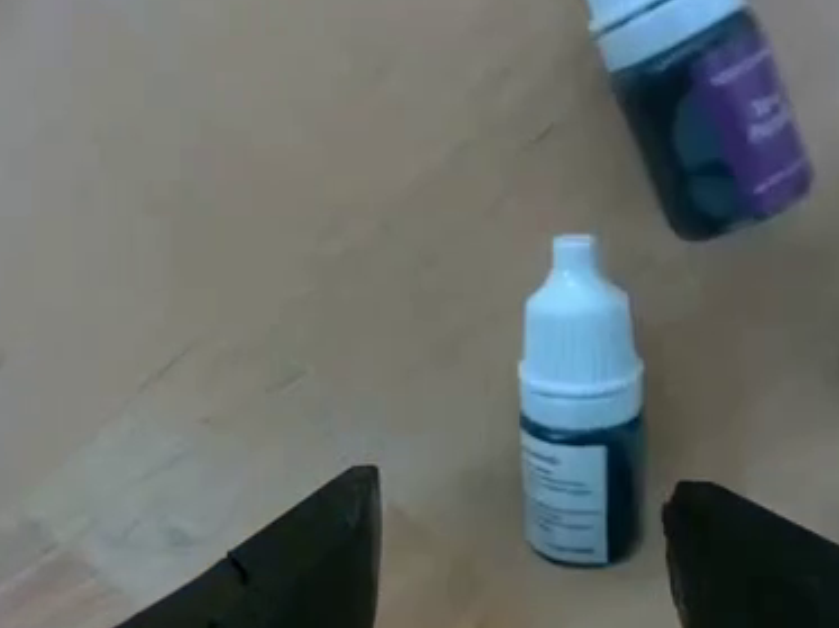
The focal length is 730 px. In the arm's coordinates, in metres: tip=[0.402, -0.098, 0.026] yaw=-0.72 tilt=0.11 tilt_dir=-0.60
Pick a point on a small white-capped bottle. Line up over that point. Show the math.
Small white-capped bottle: at (581, 370)
Going straight down, the gripper lands at: (532, 502)
Error right in the picture ≈ 0.005 m
Error up in the picture ≈ 0.022 m
Picture right, in the arm's axes = (cos(yaw), sin(yaw)) = (cos(-0.72), sin(-0.72)) = (0.752, -0.659)
Picture up, in the arm's axes = (-sin(yaw), cos(yaw)) = (0.659, 0.752)
Move = error right * picture right + error up * picture up = 0.005 * (0.752, -0.659) + 0.022 * (0.659, 0.752) = (0.018, 0.013) m
Goal = tip + move = (0.402, -0.098) + (0.018, 0.013) = (0.420, -0.085) m
Distance to move = sqrt(0.018^2 + 0.013^2) = 0.022 m
Lined up before the move (within 0.02 m)? 0.022 >= 0.02, so no
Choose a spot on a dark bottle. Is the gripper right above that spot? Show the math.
Dark bottle: at (680, 39)
Going straight down, the gripper lands at: (532, 502)
Error right in the picture ≈ 0.014 m
Error up in the picture ≈ 0.063 m
Picture right, in the arm's axes = (cos(yaw), sin(yaw)) = (cos(-0.72), sin(-0.72)) = (0.752, -0.659)
Picture up, in the arm's axes = (-sin(yaw), cos(yaw)) = (0.659, 0.752)
Move = error right * picture right + error up * picture up = 0.014 * (0.752, -0.659) + 0.063 * (0.659, 0.752) = (0.052, 0.038) m
Goal = tip + move = (0.402, -0.098) + (0.052, 0.038) = (0.454, -0.060) m
Distance to move = sqrt(0.052^2 + 0.038^2) = 0.064 m
Lined up (within 0.02 m)? 0.064 >= 0.02, so no
